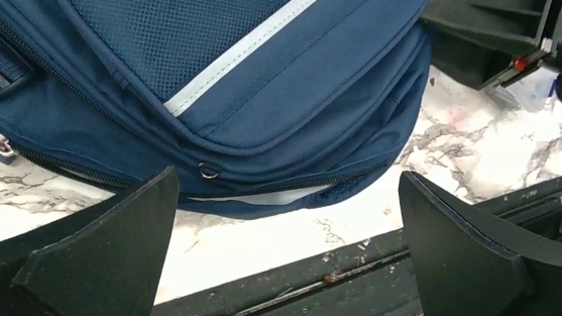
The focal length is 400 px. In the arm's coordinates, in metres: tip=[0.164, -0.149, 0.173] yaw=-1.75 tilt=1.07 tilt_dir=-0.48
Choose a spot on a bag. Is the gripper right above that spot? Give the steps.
Bag: pixel (220, 31)
Where the gripper would land: (221, 179)
Gap right in the picture ≈ -0.009 m
Gap up in the picture ≈ 0.079 m
Picture right, in the arm's axes = (cos(yaw), sin(yaw)) = (cos(-1.75), sin(-1.75)) = (-0.178, -0.984)
Picture up, in the arm's axes = (-sin(yaw), cos(yaw)) = (0.984, -0.178)
Move = gap right × picture right + gap up × picture up = -0.009 × (-0.178, -0.984) + 0.079 × (0.984, -0.178) = (0.079, -0.005) m
New position = tip + move = (0.164, -0.149) + (0.079, -0.005) = (0.243, -0.154) m
Distance to move = √(0.079² + (-0.005)²) = 0.079 m
Lined up (within 0.02 m)? 0.079 ≥ 0.02, so no
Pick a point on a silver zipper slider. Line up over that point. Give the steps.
Silver zipper slider: pixel (1, 149)
Where the gripper would land: (221, 179)
Gap right in the picture ≈ -0.112 m
Gap up in the picture ≈ 0.016 m
Picture right, in the arm's axes = (cos(yaw), sin(yaw)) = (cos(-1.75), sin(-1.75)) = (-0.178, -0.984)
Picture up, in the arm's axes = (-sin(yaw), cos(yaw)) = (0.984, -0.178)
Move = gap right × picture right + gap up × picture up = -0.112 × (-0.178, -0.984) + 0.016 × (0.984, -0.178) = (0.036, 0.107) m
New position = tip + move = (0.164, -0.149) + (0.036, 0.107) = (0.200, -0.042) m
Distance to move = √(0.036² + 0.107²) = 0.113 m
Lined up before moving (within 0.02 m)? 0.113 ≥ 0.02, so no
